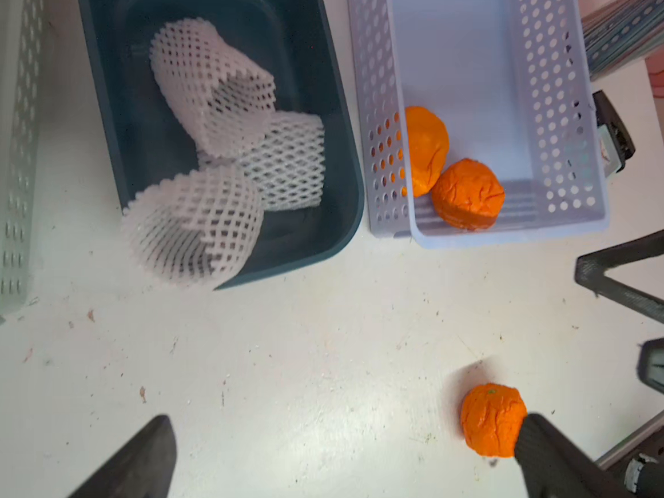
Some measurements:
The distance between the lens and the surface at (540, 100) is 17.2 in.
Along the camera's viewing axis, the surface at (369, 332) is 14.2 in out.
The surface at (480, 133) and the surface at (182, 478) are 16.5 in apart.
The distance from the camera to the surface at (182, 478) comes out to 11.6 in.
